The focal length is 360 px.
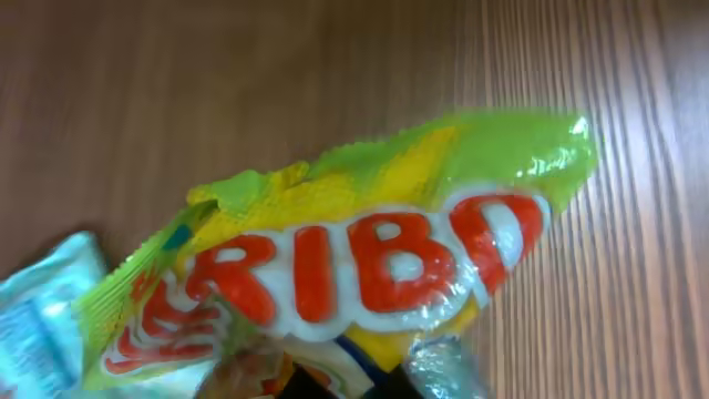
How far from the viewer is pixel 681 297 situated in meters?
0.25

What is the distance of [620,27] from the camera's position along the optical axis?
283 mm

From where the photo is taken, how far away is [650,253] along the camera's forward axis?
0.829 ft

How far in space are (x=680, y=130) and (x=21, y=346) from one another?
45.9 cm

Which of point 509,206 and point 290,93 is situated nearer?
point 509,206

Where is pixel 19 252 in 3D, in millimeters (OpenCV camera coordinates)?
(-207, 34, 222)

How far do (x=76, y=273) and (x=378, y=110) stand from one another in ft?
0.70

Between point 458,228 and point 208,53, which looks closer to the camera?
point 458,228

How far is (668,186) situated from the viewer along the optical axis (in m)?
0.26

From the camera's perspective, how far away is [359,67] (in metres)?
0.26

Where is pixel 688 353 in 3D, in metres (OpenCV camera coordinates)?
(0.229, 0.105, 0.242)

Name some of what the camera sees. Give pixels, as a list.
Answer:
- yellow-green haribo bag (366, 255)

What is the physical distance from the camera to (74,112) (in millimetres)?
239

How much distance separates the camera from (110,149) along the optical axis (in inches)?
9.32

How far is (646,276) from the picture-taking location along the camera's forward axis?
0.25 meters

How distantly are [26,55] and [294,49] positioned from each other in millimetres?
181

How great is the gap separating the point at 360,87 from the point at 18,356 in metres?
0.26

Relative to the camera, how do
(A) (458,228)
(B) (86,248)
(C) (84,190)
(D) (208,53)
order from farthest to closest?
(D) (208,53), (C) (84,190), (B) (86,248), (A) (458,228)
